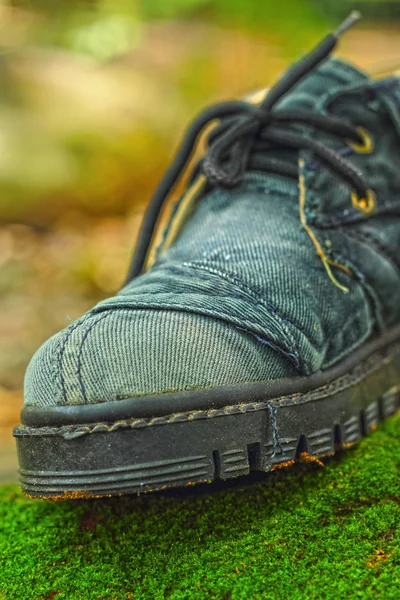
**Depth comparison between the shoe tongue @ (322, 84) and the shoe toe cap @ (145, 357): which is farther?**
The shoe tongue is further.

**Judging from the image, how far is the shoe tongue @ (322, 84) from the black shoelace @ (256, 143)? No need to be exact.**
Estimated: 42 mm.

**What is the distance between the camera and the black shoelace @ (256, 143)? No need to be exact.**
Close to 389 mm.

